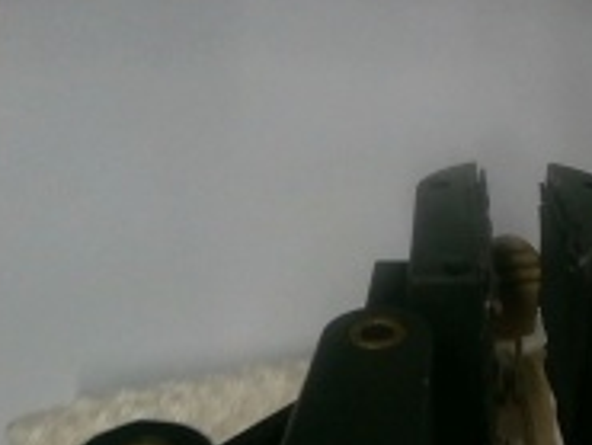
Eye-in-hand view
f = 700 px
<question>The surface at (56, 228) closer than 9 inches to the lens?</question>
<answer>Yes.</answer>
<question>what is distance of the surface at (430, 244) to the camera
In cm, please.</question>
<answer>7.6 centimetres from the camera.</answer>
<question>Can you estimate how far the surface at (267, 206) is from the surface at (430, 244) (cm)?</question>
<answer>roughly 6.4 centimetres</answer>
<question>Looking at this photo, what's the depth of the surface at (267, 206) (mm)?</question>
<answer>136 millimetres, roughly.</answer>
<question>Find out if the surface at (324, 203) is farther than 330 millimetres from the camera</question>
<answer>No.</answer>
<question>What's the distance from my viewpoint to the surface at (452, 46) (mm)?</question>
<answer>Maybe 137 millimetres.</answer>
